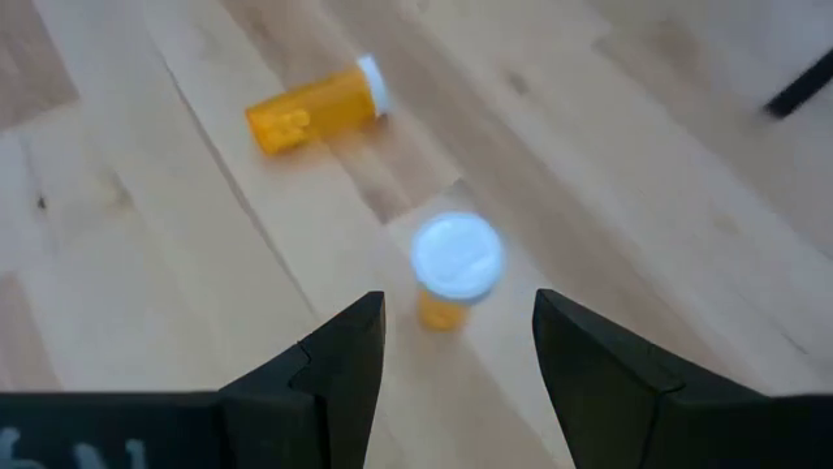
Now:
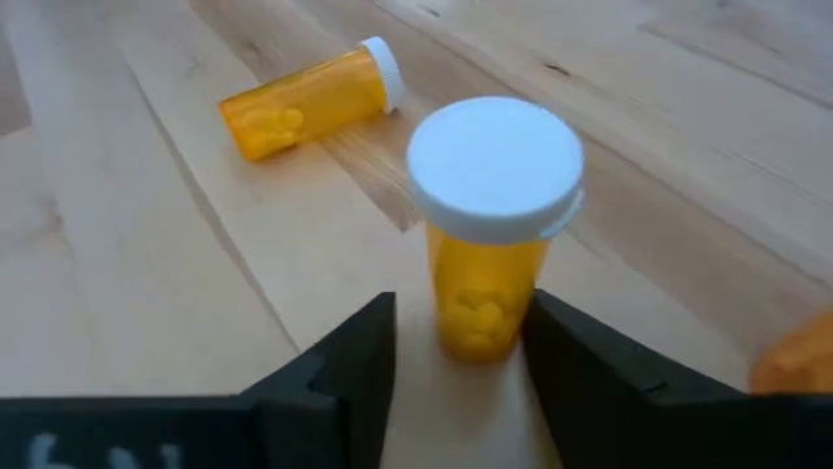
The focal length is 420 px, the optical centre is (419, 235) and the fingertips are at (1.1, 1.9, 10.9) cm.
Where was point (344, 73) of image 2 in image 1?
[343, 88]
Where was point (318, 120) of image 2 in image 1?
[322, 125]
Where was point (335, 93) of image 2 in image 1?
[335, 104]
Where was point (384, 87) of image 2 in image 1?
[373, 100]
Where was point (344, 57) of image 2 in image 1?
[343, 74]
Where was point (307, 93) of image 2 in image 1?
[314, 104]
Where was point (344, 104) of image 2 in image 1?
[342, 113]
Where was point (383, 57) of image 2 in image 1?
[373, 75]
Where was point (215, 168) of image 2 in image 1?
[241, 154]
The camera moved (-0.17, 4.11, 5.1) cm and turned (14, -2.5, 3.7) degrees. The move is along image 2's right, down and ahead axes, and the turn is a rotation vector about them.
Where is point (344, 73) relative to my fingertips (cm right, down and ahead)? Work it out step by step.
Match in image 1: (343, 88)
Lens distortion: small
Corrected for the turn = (343, 88) rotated by (-14, 2.5, -3.7) degrees = (360, 201)
Shift in y = 201 - 73 = 128 px
Pixels from centre = 201 - 235 = -34 px
Depth = (focal length × move down - pixels from centre × move ahead) / shift = (420 × 4.11 - (-34) × 5.1) / 128 = (1726.2 - (-173.4)) / 128 = 1899.6 / 128 = 14.8 cm
Right of the camera = (x - centre x) × depth / focal length = (344 - 419) × 14.8 / 420 = -2.6 cm
Down from the camera = (y - centre y) × depth / focal length = (73 - 235) × 14.8 / 420 = -5.7 cm
From the fingertips = (right, down, depth) - fingertips = (-2.6, -5.7, 14.8) - (1.1, 1.9, 10.9) = (-3.7, -7.6, 3.9) cm
Between the fingers? no
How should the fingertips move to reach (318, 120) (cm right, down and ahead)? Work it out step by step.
Match in image 1: (322, 125)
Lens distortion: small
Corrected for the turn = (322, 125) rotated by (-14, 2.5, -3.7) degrees = (341, 236)
Shift in y = 236 - 120 = 116 px
Pixels from centre = 236 - 235 = 1 px
Depth = (focal length × move down - pixels from centre × move ahead) / shift = (420 × 4.11 - 1 × 5.1) / 116 = (1726.2 - 5.1) / 116 = 1721.1 / 116 = 14.8 cm
Right of the camera = (x - centre x) × depth / focal length = (318 - 419) × 14.8 / 420 = -3.6 cm
Down from the camera = (y - centre y) × depth / focal length = (120 - 235) × 14.8 / 420 = -4.1 cm
From the fingertips = (right, down, depth) - fingertips = (-3.6, -4.1, 14.8) - (1.1, 1.9, 10.9) = (-4.7, -6.0, 3.9) cm
Between the fingers? no
